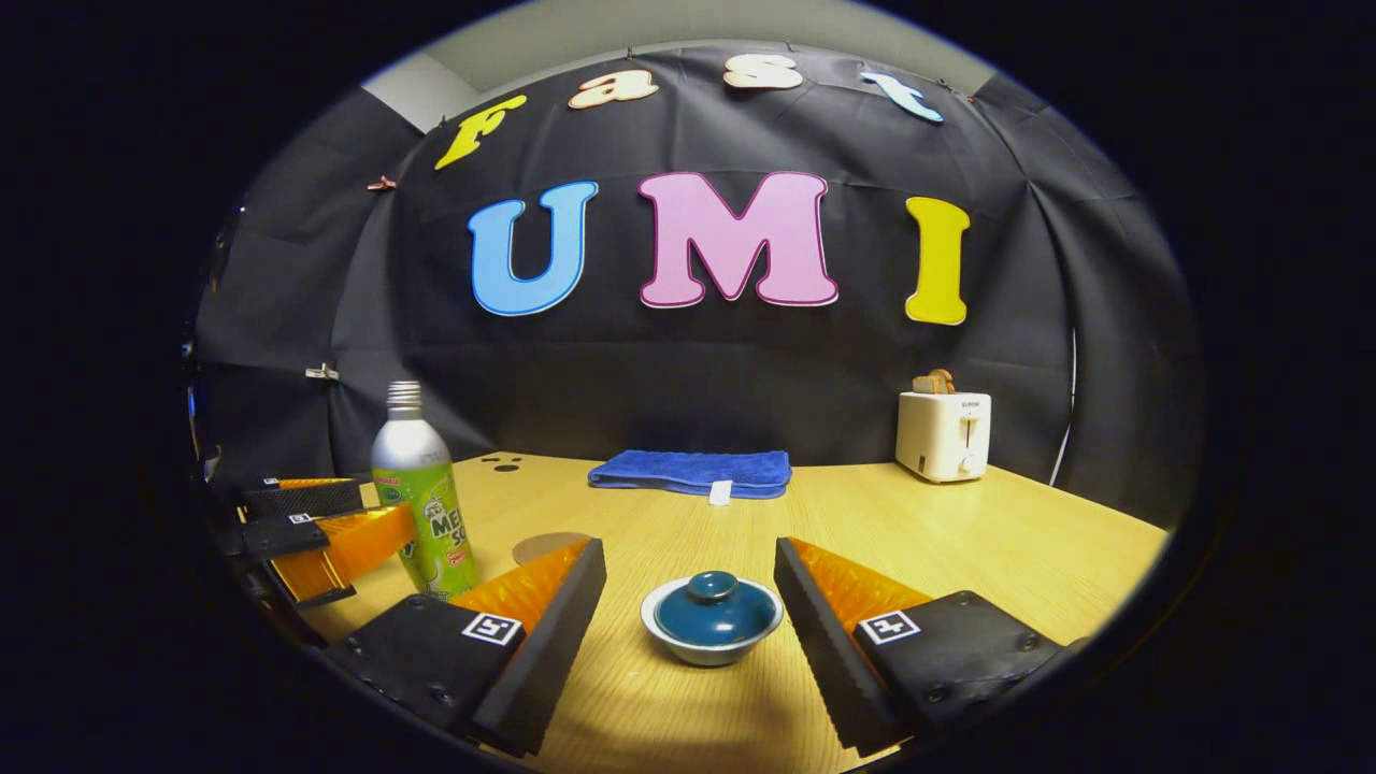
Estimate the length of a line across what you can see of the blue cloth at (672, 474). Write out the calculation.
Actual span ≈ 36.0 cm
Edge pixels: (589, 474), (790, 474)
Span in the image = 790 − 589 = 201 px
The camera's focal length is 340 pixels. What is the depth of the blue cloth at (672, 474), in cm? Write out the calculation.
Depth = focal length × actual span ÷ span in the image = 340 × 36.0 ÷ 201 = 60.9 cm
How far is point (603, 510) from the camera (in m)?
0.474
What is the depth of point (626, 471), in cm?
61.3
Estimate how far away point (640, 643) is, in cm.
18.0
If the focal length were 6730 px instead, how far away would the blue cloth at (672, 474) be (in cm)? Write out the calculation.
Depth = focal length × actual span ÷ span in the image = 6730 × 36.0 ÷ 201 = 1205.4 cm
